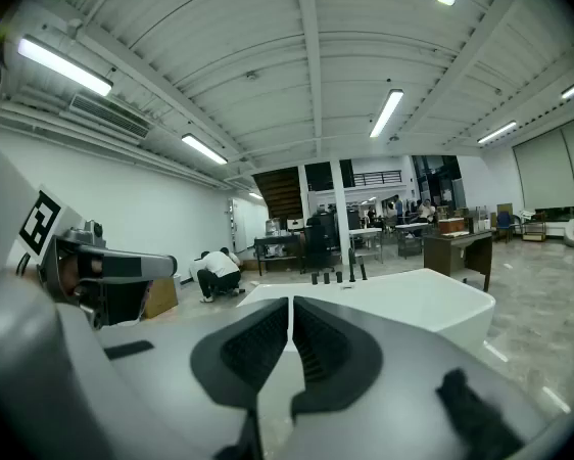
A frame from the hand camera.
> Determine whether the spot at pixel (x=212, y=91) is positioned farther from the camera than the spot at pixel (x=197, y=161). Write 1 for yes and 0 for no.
0
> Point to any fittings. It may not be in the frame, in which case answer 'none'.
(x=352, y=265)
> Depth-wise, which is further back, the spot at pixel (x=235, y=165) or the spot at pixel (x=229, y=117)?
Depth comparison of the spot at pixel (x=235, y=165) and the spot at pixel (x=229, y=117): the farther is the spot at pixel (x=235, y=165).
